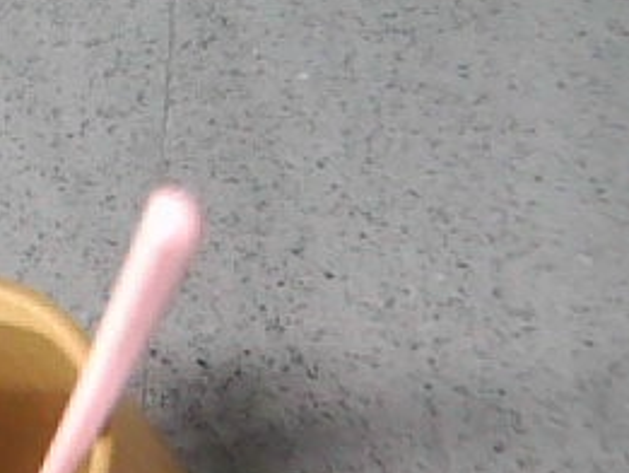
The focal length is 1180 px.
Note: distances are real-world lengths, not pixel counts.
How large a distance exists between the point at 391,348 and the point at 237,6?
0.155 meters

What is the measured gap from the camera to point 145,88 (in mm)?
440

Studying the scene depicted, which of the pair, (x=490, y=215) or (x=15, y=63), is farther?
(x=15, y=63)

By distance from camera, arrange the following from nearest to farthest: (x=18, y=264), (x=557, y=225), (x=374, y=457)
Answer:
1. (x=374, y=457)
2. (x=557, y=225)
3. (x=18, y=264)

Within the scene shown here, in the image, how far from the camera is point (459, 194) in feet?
1.299

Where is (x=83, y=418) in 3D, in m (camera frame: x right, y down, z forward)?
(-0.043, 0.034, 0.215)

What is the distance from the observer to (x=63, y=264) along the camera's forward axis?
0.407m

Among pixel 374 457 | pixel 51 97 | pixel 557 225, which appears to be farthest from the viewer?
pixel 51 97

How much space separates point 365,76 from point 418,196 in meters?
0.054

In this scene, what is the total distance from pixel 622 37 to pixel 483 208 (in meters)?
0.077

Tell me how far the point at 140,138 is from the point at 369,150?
83 mm

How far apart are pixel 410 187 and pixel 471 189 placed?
1.9cm

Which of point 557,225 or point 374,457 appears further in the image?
point 557,225

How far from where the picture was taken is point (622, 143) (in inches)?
15.57

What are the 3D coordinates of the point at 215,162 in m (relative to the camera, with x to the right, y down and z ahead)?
(-0.035, -0.026, 0.418)

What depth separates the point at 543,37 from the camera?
421 mm

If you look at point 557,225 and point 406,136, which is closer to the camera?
point 557,225

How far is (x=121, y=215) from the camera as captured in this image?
41.3cm

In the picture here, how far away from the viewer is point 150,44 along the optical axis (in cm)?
45.0

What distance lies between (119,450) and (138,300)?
0.066 m

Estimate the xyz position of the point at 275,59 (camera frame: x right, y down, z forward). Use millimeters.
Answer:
(-14, -64, 437)

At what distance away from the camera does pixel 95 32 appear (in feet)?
1.502

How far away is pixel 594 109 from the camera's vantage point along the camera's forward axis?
403mm
